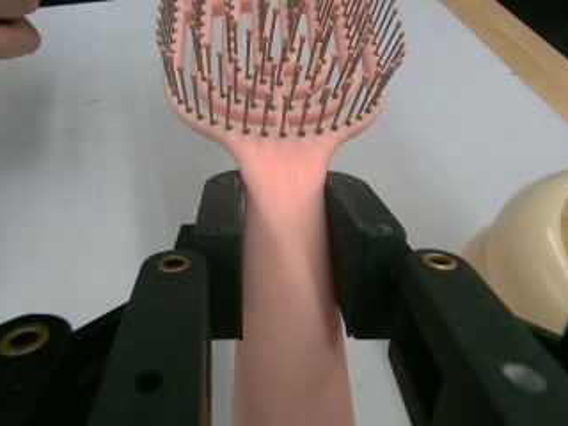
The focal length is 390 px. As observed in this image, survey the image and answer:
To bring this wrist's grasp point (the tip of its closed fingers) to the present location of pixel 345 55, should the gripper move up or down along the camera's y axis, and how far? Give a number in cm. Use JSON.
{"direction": "up", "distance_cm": 5.0}

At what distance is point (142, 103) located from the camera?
29.7 cm

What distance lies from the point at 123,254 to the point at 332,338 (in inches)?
6.68

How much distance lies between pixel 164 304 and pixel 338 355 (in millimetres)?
49

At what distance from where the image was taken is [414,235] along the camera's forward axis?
0.253 metres

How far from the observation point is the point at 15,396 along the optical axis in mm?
47

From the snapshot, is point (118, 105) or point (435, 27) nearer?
point (118, 105)

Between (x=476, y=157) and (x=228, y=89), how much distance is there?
25.3 centimetres

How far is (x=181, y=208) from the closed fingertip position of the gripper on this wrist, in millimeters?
150

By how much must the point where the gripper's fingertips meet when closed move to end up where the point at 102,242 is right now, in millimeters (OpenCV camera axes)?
(-111, 11, 115)

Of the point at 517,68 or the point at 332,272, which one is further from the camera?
the point at 517,68

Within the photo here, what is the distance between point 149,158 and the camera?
0.874 feet

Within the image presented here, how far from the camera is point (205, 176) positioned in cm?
26.2

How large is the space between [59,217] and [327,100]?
0.667 feet

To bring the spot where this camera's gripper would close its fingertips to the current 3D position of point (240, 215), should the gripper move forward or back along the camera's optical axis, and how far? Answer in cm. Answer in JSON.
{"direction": "back", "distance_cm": 2.6}

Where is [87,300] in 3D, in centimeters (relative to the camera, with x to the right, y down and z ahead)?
(-10.9, 4.9, 20.6)

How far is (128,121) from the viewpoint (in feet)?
0.934

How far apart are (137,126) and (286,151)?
215mm

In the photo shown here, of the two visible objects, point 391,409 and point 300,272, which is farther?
point 391,409

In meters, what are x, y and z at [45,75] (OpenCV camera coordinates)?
(-0.198, -0.114, 0.305)

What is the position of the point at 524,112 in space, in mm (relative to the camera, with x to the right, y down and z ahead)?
(197, -83, 332)

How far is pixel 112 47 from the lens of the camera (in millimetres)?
333

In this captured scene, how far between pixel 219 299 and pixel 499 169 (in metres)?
0.278

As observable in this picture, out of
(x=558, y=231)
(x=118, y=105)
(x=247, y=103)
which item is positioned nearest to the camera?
(x=247, y=103)

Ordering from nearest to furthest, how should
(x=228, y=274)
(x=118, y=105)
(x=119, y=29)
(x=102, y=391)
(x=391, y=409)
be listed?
(x=102, y=391)
(x=228, y=274)
(x=391, y=409)
(x=118, y=105)
(x=119, y=29)

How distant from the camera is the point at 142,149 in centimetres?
27.1

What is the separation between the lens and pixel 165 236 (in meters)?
0.234
